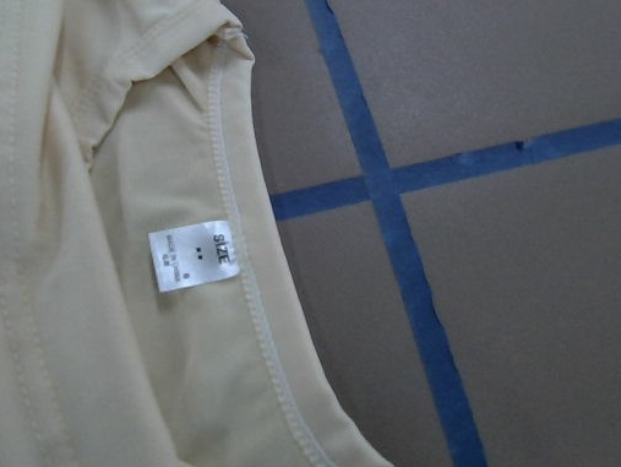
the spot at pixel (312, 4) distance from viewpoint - 22.6 cm
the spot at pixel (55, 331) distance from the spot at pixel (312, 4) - 15.5 cm
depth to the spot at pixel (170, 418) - 16.5 cm
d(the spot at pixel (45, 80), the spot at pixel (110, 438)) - 12.2 cm
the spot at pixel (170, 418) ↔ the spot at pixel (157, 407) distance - 0.6 cm
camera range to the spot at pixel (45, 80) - 19.4 cm
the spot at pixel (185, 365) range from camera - 17.0 cm
